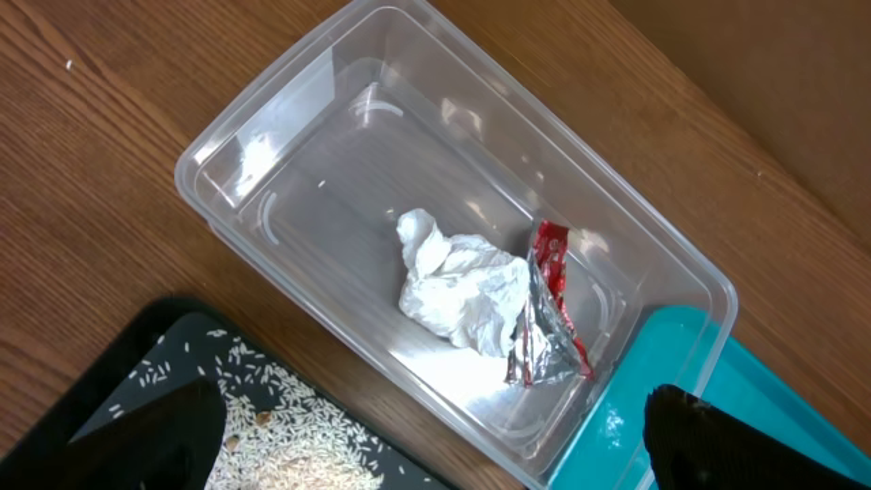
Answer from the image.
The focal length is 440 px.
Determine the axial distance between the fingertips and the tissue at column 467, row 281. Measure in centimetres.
About 20.2 centimetres, forward only.

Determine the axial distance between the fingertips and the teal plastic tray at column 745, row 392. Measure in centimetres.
About 23.1 centimetres, forward only.

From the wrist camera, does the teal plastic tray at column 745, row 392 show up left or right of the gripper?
Right for the teal plastic tray at column 745, row 392.

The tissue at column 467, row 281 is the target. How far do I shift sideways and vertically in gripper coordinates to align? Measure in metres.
The in-plane displacement from the gripper axis to the tissue at column 467, row 281 amounts to 0.022 metres right and 0.089 metres down.

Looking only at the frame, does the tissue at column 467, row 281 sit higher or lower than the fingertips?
The tissue at column 467, row 281 is higher in the frame.

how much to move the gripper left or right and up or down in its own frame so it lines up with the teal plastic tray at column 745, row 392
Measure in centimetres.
The gripper should go 28.2 centimetres right and 22.4 centimetres down.

